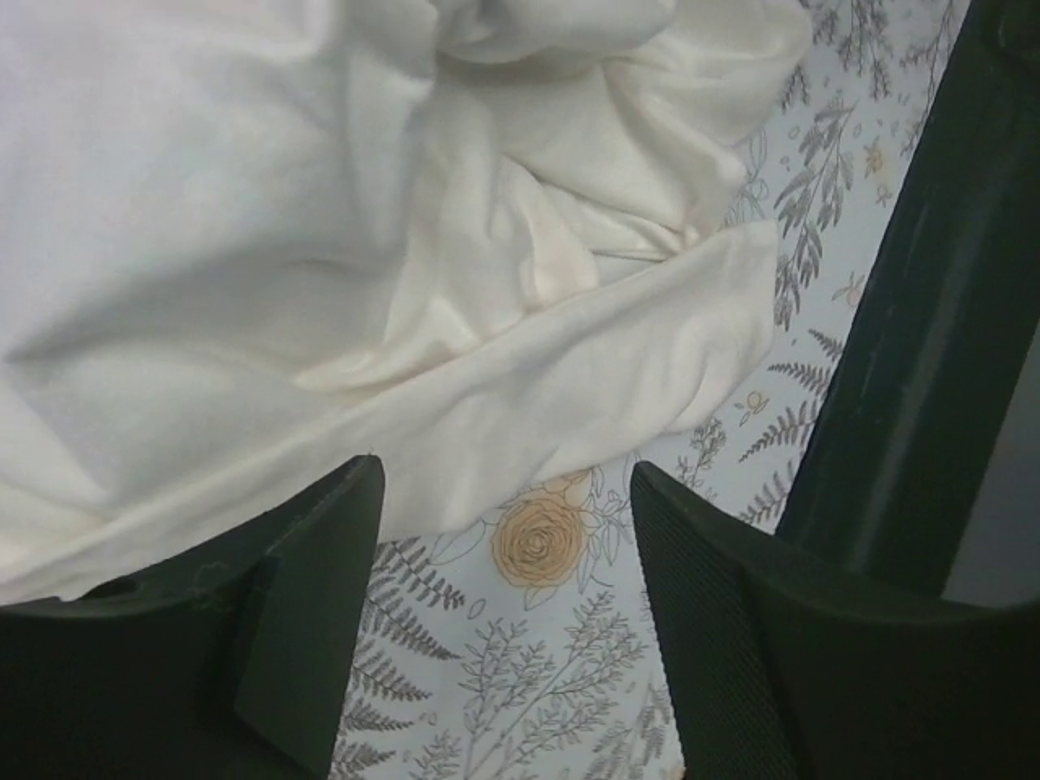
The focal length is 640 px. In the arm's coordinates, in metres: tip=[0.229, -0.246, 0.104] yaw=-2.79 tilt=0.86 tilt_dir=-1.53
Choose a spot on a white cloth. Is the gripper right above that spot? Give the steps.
White cloth: at (312, 234)
Spot straight below the gripper: (436, 437)
Offset right in the picture ≈ -0.041 m
Offset up in the picture ≈ 0.056 m
Picture right, in the arm's axes = (cos(yaw), sin(yaw)) = (cos(-2.79), sin(-2.79)) = (-0.939, -0.344)
Picture up, in the arm's axes = (-sin(yaw), cos(yaw)) = (0.344, -0.939)
Move = offset right × picture right + offset up × picture up = -0.041 × (-0.939, -0.344) + 0.056 × (0.344, -0.939) = (0.058, -0.038) m
New position = tip + move = (0.229, -0.246) + (0.058, -0.038) = (0.287, -0.284) m
Length of the move = √(0.058² + (-0.038)²) = 0.069 m
Lined up (within 0.02 m)? 0.069 ≥ 0.02, so no
